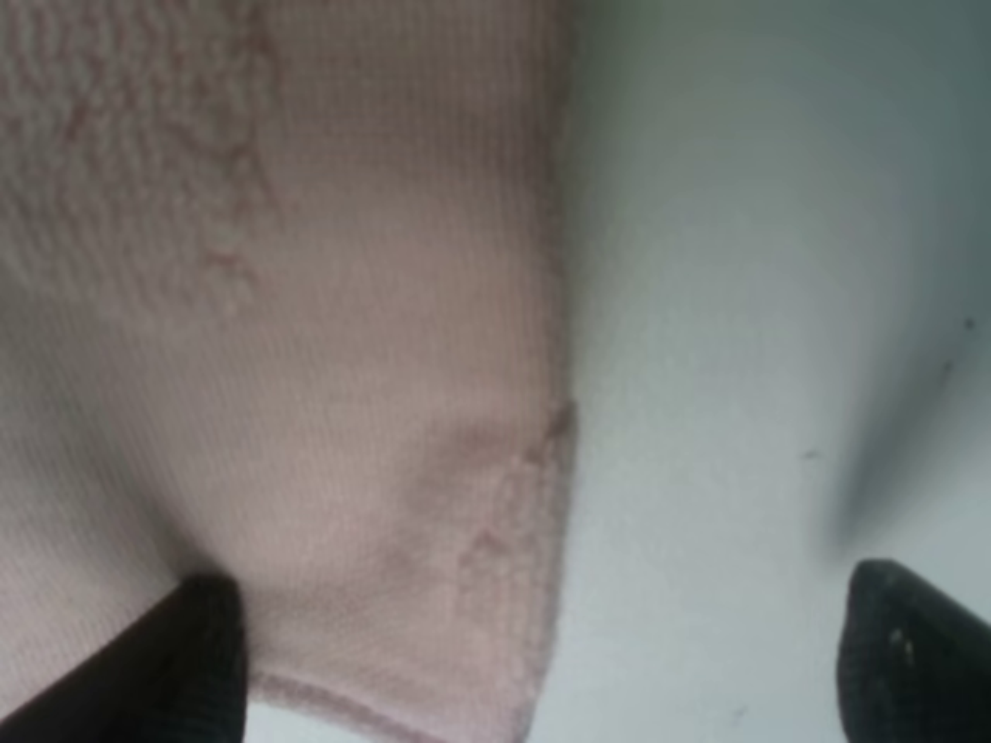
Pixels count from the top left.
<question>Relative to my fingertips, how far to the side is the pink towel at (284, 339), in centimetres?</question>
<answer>Best guess: 2.7 centimetres left.</answer>
